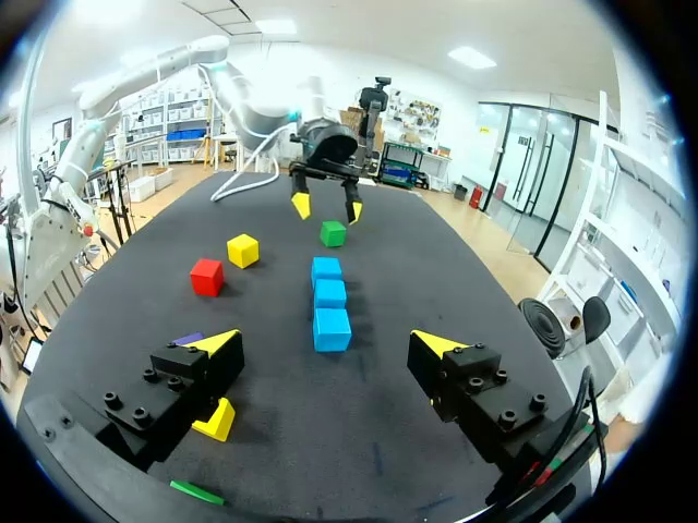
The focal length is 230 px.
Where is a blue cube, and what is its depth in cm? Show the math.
Pixel: (331, 324)
Edges: (313, 330), (350, 330)
Apparent size = 350 - 313 = 37 px
Real size ≈ 3.2 cm
Distance from the camera = focal length · real size / apparent size = 230 · 3.2 / 37 = 19.9 cm
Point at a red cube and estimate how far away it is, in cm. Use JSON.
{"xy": [207, 272], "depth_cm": 22.2}
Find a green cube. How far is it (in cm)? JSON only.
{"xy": [333, 233], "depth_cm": 35.4}
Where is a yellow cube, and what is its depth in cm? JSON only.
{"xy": [243, 247], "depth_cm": 27.3}
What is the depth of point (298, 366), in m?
0.185
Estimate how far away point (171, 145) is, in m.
3.463
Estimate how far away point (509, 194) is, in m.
3.137
